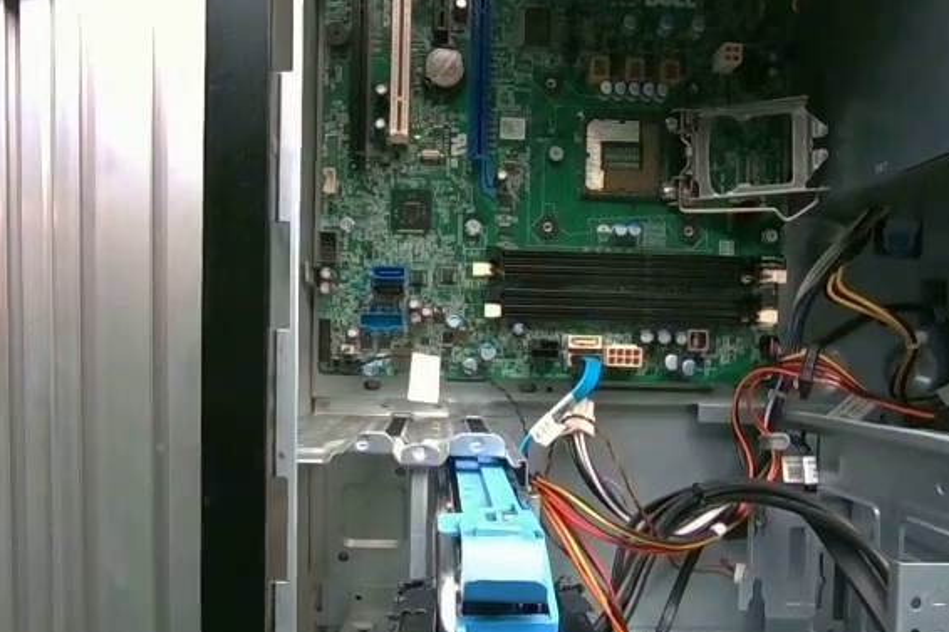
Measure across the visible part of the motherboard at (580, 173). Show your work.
Real size ≈ 24.6 cm
Edges: (319, 173), (810, 173)
Apparent size = 810 − 319 = 491 px
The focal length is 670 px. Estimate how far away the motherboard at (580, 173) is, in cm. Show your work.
Distance = focal length × real size / apparent size = 670 × 24.6 / 491 = 33.6 cm
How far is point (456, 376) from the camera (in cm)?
35.1
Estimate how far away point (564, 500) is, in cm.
31.3
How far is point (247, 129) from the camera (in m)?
0.188
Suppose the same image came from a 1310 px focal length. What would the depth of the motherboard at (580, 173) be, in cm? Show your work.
Distance = focal length × real size / apparent size = 1310 × 24.6 / 491 = 65.6 cm
